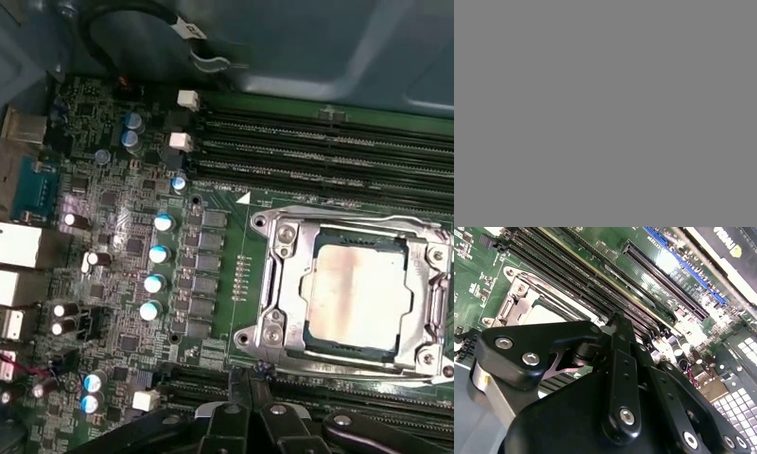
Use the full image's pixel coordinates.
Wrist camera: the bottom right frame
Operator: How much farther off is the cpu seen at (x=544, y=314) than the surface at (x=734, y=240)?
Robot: Roughly 0.090 meters
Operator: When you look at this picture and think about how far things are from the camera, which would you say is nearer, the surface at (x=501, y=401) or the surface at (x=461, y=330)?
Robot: The surface at (x=501, y=401)
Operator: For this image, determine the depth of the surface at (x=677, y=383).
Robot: Roughly 0.108 meters
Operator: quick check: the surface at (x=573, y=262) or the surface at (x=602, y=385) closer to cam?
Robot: The surface at (x=602, y=385)
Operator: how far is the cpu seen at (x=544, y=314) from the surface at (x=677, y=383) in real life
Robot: Roughly 0.115 meters
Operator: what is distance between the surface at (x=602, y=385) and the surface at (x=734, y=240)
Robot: Roughly 0.077 meters
